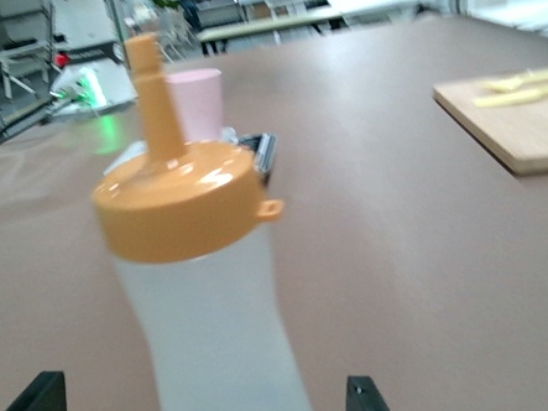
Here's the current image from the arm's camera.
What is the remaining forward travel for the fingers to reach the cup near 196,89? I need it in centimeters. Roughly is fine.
It's 41 cm.
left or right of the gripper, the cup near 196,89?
Confirmed: left.
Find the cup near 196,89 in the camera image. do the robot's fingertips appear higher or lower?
In the camera image, the robot's fingertips appear lower than the cup near 196,89.
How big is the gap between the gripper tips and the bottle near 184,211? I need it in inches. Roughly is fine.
3 in, roughly.
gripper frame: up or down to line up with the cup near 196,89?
It's up.
